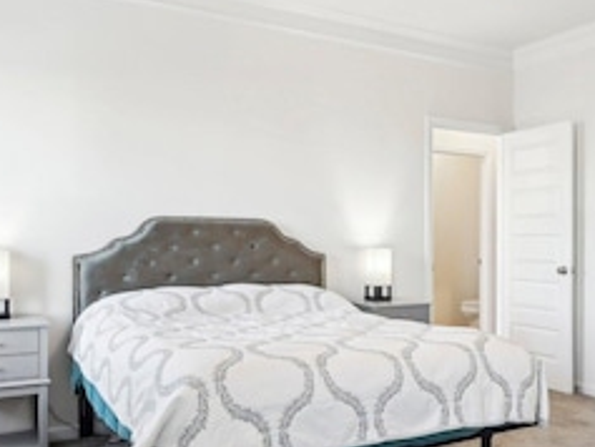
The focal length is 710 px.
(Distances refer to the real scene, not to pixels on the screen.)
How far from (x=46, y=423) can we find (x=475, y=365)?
2.30 m

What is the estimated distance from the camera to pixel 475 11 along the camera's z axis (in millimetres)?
5017

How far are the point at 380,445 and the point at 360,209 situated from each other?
2.76 meters

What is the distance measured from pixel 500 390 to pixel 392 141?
2.83 metres

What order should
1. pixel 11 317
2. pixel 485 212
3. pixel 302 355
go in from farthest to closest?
pixel 485 212 > pixel 11 317 > pixel 302 355

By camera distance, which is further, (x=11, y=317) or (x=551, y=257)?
(x=551, y=257)

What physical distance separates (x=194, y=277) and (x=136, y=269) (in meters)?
0.36

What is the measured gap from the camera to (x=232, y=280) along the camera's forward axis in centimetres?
476

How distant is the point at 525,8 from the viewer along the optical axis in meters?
4.91

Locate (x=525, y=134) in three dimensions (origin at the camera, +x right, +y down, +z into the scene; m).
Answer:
(1.87, -0.72, 5.60)

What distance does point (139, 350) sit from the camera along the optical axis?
3.07 metres

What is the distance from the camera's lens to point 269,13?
16.5 ft

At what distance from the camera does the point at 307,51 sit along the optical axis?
521 cm

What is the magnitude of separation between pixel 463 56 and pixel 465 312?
324 centimetres

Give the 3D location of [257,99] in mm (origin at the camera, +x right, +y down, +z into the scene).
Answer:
(-234, -836, 5018)

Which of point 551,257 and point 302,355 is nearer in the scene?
point 302,355

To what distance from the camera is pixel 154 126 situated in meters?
4.71

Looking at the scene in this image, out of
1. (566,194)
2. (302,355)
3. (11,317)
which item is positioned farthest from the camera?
(566,194)

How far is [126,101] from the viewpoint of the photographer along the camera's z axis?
15.3ft

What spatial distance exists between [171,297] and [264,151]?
4.37 feet

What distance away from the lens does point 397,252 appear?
5.47 meters

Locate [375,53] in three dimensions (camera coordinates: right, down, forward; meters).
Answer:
(0.62, -1.27, 5.44)
